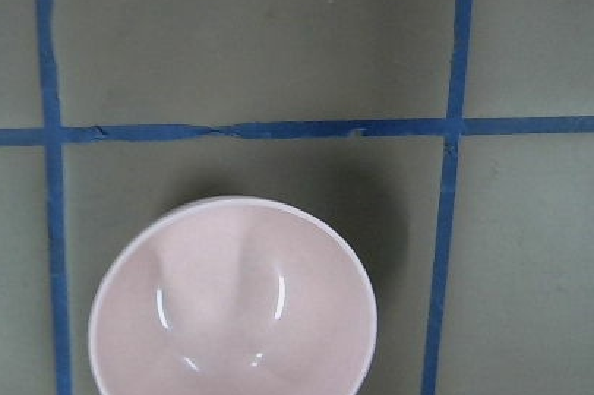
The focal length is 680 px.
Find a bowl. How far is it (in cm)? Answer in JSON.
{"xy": [233, 324], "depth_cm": 39.6}
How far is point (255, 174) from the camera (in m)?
0.38
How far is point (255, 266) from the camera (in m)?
0.39
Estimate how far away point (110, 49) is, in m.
0.35
